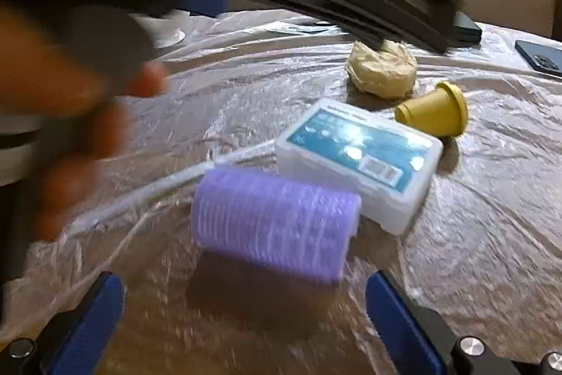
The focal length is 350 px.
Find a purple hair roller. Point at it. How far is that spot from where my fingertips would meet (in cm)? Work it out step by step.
Where the fingertips would meet: pixel (250, 285), depth ≈ 12.9 cm
Purple hair roller: pixel (265, 218), depth ≈ 14.4 cm
Forward = object depth - fingertip depth = 14.4 - 12.9 = 1.5 cm
Right of the fingertips ≈ 0.6 cm
Down from the fingertips ≈ -2.4 cm
Distance = √(forward² + right² + down²) = √(1.5² + 0.6² + (-2.4)²) = 2.9 cm
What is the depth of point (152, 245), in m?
0.181
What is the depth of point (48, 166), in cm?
8.1
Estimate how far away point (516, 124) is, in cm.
20.1
